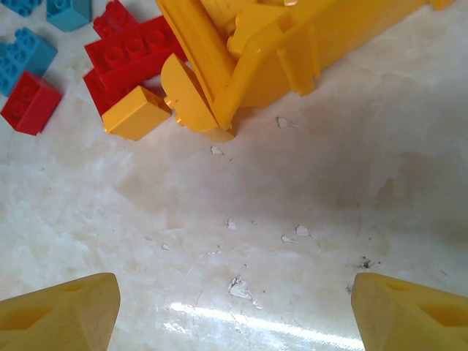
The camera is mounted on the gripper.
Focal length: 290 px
- Which direction, left or right, do you sweep the yellow brick at [137, 111] to get it closer to the gripper, as the camera sees it? Return JSON.
- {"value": "right"}
- Which side of the yellow brick at [137, 111] is its near side to the gripper, left or right, as the camera sees it? Return JSON.
- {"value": "right"}
